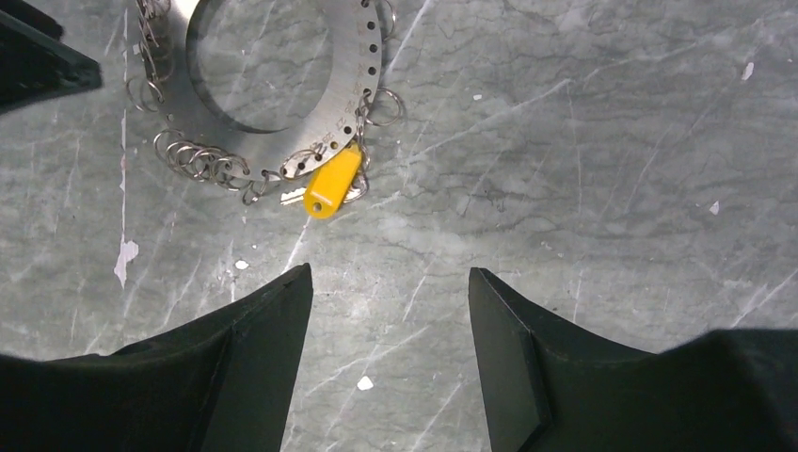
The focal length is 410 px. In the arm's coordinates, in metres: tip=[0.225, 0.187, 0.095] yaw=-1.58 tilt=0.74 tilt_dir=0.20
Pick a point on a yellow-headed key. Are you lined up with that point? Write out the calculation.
Yellow-headed key: at (333, 176)
Spot straight below the gripper: (424, 235)
Offset right in the picture ≈ -0.050 m
Offset up in the picture ≈ 0.034 m
Picture right, in the arm's axes = (cos(yaw), sin(yaw)) = (cos(-1.58), sin(-1.58)) = (-0.009, -1.000)
Picture up, in the arm's axes = (-sin(yaw), cos(yaw)) = (1.000, -0.009)
Move = offset right × picture right + offset up × picture up = -0.050 × (-0.009, -1.000) + 0.034 × (1.000, -0.009) = (0.034, 0.050) m
Target = tip + move = (0.225, 0.187) + (0.034, 0.050) = (0.259, 0.237) m
Distance to move = √(0.034² + 0.050²) = 0.060 m
Lined up (within 0.02 m)? 0.060 ≥ 0.02, so no
